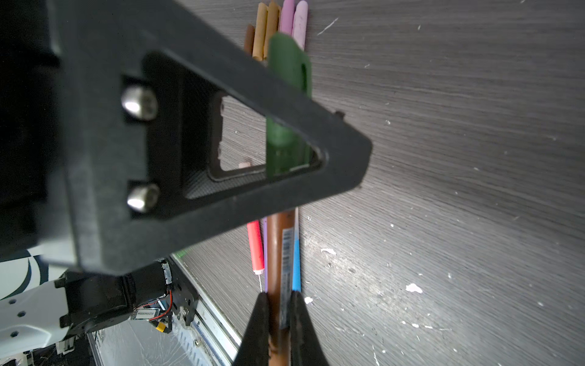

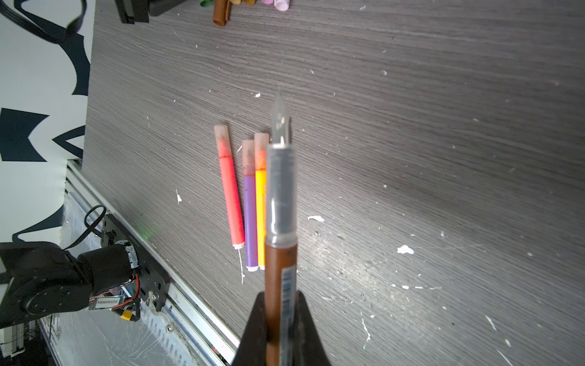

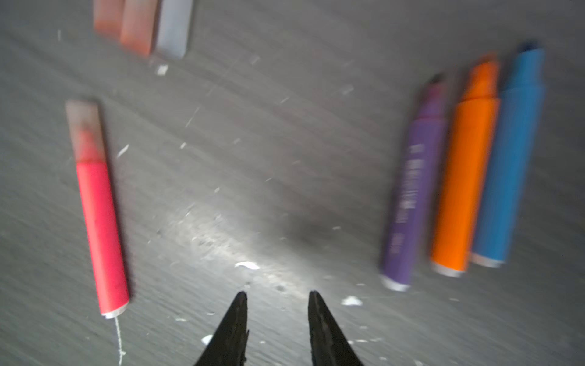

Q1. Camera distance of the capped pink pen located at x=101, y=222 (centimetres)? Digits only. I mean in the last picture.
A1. 13.4

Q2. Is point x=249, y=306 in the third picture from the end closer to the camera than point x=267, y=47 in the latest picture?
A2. No

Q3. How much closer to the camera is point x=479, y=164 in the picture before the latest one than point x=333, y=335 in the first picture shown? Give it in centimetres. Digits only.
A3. 7.2

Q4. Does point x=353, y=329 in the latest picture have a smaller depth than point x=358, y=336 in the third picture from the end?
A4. Yes

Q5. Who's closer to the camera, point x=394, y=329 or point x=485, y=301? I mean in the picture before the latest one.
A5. point x=485, y=301

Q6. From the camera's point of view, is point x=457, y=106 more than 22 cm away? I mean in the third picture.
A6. No

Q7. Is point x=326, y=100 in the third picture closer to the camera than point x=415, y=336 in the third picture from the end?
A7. Yes

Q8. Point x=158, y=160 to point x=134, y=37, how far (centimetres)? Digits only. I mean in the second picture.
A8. 18.6

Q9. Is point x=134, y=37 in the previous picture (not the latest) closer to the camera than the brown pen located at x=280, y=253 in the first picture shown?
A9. No

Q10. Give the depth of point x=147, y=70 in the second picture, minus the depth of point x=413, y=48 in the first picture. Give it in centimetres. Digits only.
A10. 14.4

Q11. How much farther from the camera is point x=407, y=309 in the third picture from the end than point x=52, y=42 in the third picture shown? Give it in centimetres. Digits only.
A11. 3.5

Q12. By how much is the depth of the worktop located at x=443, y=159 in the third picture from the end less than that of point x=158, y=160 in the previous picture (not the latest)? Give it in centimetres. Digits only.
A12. 15.5

